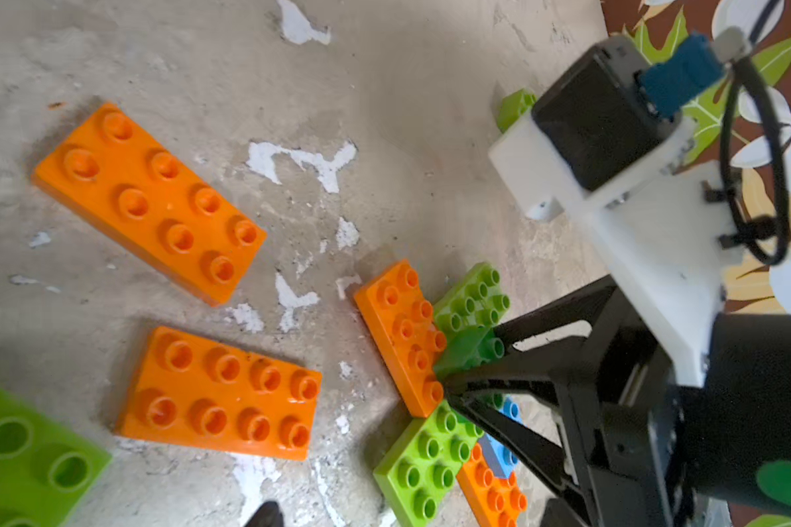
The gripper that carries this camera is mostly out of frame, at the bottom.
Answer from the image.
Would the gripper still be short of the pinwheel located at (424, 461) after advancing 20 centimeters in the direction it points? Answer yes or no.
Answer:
No.
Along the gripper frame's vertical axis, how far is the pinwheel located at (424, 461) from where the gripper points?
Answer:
7.2 centimeters down.
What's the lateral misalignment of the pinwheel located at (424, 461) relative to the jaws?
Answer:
0.4 centimeters right.
